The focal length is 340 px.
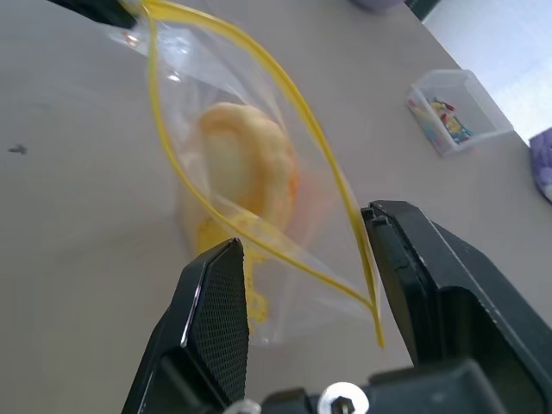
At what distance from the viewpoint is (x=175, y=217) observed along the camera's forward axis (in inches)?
8.03

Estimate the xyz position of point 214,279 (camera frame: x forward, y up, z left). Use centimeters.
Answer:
(7.9, -1.7, 1.3)

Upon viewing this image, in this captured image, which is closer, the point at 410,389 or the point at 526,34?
the point at 410,389

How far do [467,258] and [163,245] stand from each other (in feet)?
0.536

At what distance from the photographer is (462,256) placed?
0.210 ft

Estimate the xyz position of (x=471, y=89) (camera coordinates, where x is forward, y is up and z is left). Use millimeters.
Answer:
(461, 161, -274)

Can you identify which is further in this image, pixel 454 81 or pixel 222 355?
pixel 454 81

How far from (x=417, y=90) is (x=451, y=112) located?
5.6 cm

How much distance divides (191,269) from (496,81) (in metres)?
0.860

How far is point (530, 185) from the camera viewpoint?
0.530 meters

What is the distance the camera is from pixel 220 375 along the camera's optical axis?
71mm

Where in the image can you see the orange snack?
(246, 168)

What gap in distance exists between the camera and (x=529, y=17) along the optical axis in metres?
0.664

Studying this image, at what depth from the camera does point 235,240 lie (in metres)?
0.108

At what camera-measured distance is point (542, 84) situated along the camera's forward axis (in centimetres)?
67.1

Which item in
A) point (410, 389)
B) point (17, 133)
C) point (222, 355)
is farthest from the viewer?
point (17, 133)

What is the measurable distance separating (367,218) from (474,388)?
0.143 ft

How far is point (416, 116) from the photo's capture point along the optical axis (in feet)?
1.415
